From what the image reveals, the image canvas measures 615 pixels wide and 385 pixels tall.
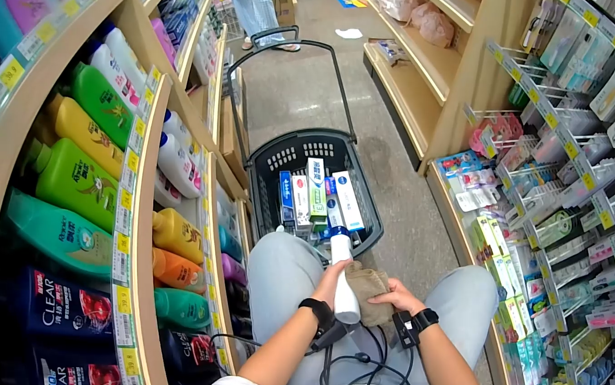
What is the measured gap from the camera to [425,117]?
126.2 cm

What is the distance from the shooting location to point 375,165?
132.9 cm

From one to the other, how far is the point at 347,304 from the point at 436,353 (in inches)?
7.55

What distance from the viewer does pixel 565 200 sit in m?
0.577

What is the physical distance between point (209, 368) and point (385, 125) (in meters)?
1.348

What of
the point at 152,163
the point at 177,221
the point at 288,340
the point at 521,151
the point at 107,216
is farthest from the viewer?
the point at 521,151

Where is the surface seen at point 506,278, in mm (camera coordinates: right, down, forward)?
(681, 277, 744)

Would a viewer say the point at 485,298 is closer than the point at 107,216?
No

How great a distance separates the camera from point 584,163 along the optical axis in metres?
0.369

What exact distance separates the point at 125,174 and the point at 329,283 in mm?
414

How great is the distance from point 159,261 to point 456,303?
1.901ft

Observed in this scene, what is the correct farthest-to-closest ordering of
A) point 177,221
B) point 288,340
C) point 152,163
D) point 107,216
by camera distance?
point 177,221 → point 152,163 → point 288,340 → point 107,216

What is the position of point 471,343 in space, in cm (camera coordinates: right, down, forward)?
(30.8, 28.0, 40.4)

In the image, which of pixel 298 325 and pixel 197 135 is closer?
pixel 298 325

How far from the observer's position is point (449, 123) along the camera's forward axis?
95.7 centimetres

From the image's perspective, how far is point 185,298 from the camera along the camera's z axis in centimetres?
49.4

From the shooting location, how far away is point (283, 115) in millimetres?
1577

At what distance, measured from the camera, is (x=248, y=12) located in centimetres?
179.1

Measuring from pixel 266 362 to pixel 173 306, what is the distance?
21.4cm

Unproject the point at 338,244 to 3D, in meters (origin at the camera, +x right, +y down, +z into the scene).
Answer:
(0.067, 0.113, 0.596)

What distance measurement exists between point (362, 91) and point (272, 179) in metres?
0.914

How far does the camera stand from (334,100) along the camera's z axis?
5.214 feet

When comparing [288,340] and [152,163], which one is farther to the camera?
[152,163]
